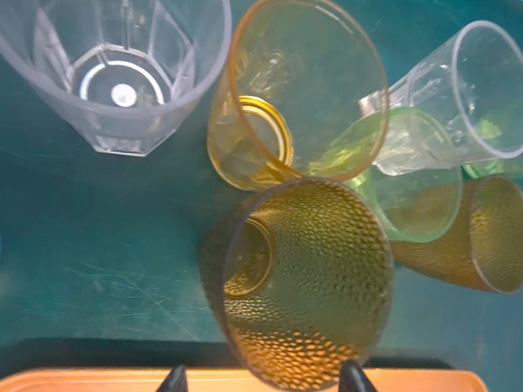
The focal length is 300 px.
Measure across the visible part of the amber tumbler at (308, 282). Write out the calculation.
Real size: about 7.8 cm
Opposite edges: (220, 327), (388, 243)
Size in pixels = sqrt((388 - 220)^2 + (327 - 243)^2) = 188 px
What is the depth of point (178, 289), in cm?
18.9
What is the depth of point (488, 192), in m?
0.205
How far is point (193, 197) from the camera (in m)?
0.199
